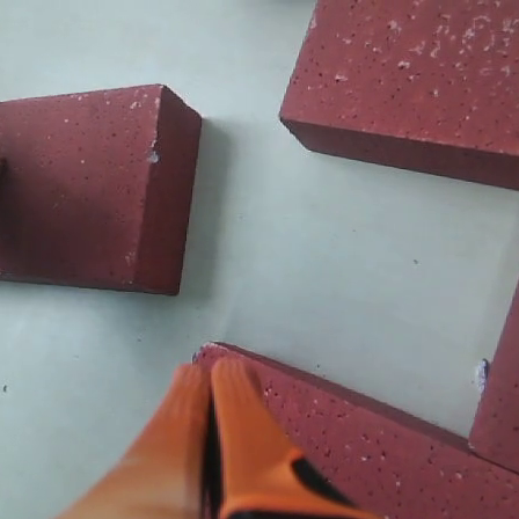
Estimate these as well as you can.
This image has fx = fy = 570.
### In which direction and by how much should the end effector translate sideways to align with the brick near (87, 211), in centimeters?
7.1 cm to the left.

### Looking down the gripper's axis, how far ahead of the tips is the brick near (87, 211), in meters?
Roughly 0.215 m.

